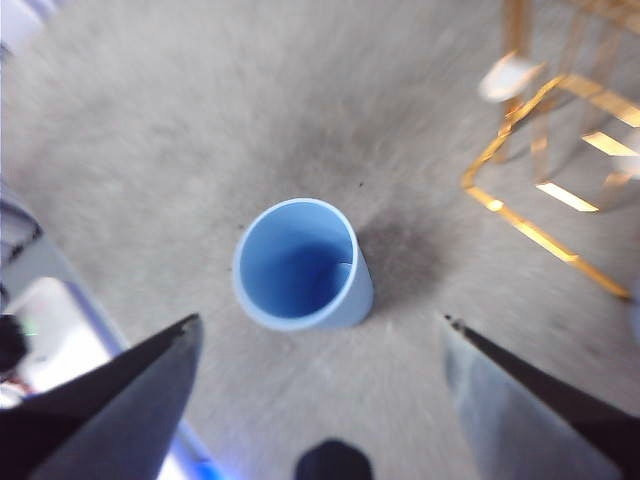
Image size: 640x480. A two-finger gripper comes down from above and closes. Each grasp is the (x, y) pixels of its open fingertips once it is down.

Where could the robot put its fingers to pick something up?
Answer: [[314, 296], [334, 358]]

